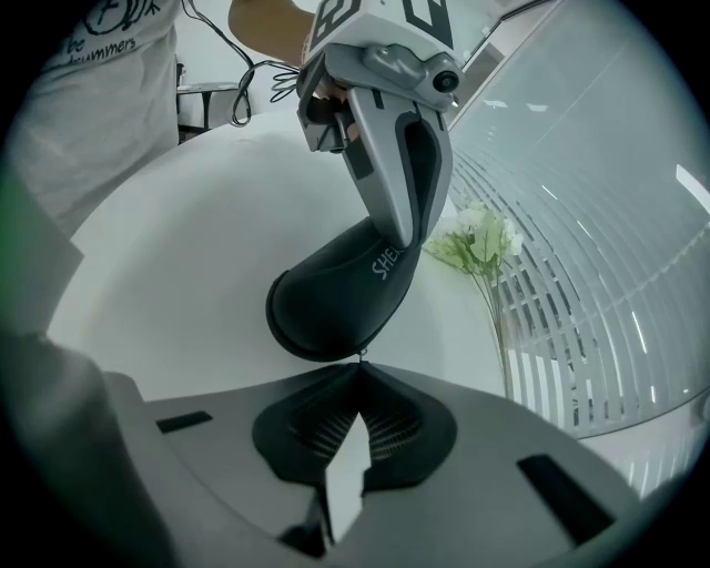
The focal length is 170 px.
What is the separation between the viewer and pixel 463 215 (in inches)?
7.51

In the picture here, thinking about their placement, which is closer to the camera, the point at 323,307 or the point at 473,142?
the point at 323,307

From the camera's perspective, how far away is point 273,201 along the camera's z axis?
160mm

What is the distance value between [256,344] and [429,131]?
18.5 centimetres

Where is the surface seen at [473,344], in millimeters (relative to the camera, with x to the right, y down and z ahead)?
(148, 79, 181)

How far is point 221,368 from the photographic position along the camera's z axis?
8.3 centimetres

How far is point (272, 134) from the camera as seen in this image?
230 millimetres

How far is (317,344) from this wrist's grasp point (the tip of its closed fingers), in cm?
3.5

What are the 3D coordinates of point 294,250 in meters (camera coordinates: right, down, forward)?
(-0.055, -0.029, 0.145)

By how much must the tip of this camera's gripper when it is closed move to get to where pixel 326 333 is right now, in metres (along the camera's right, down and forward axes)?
(-0.008, -0.027, -0.025)

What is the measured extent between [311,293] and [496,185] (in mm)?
505

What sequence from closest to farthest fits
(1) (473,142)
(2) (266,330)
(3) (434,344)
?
(2) (266,330) < (3) (434,344) < (1) (473,142)

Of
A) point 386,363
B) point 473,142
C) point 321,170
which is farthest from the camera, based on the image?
point 473,142

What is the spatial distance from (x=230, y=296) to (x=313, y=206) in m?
0.129

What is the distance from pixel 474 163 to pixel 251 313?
2.175ft

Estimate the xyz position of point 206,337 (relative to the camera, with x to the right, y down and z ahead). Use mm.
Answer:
(-99, 37, 87)

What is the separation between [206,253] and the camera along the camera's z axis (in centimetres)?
10.9

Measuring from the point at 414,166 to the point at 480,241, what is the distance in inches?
5.68

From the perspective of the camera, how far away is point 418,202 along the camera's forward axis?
10.4 cm

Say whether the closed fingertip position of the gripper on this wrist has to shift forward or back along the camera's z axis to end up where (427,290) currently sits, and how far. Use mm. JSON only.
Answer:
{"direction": "forward", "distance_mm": 83}

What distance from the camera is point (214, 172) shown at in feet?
0.472

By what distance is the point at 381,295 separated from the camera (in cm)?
9.4

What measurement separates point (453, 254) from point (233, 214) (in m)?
0.264

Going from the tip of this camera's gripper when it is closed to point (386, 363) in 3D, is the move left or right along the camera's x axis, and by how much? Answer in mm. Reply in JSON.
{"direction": "right", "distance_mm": 32}

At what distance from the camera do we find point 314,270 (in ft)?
0.331

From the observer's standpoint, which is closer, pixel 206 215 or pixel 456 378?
pixel 206 215

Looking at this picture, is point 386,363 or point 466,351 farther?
point 466,351
